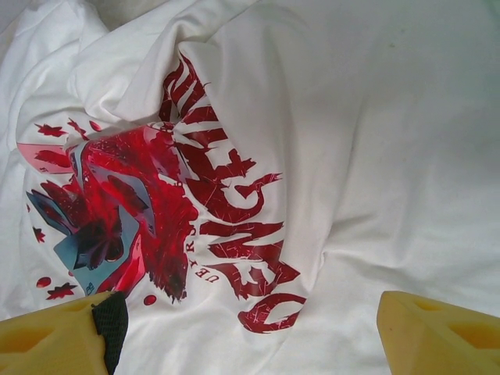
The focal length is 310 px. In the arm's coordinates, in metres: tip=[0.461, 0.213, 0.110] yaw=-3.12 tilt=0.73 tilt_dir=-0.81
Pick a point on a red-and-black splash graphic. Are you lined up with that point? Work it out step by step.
Red-and-black splash graphic: pixel (133, 211)
Where the gripper would land, going straight down: (338, 260)
Offset right in the picture ≈ -0.148 m
Offset up in the picture ≈ 0.029 m
Picture right, in the arm's axes = (cos(yaw), sin(yaw)) = (cos(-3.12), sin(-3.12)) = (-1.000, -0.022)
Picture up, in the arm's axes = (-sin(yaw), cos(yaw)) = (0.022, -1.000)
Move = offset right × picture right + offset up × picture up = -0.148 × (-1.000, -0.022) + 0.029 × (0.022, -1.000) = (0.149, -0.026) m
New position = tip + move = (0.461, 0.213) + (0.149, -0.026) = (0.610, 0.187) m
Distance to move = √(0.149² + (-0.026)²) = 0.151 m
Lined up (within 0.02 m)? 0.151 ≥ 0.02, so no
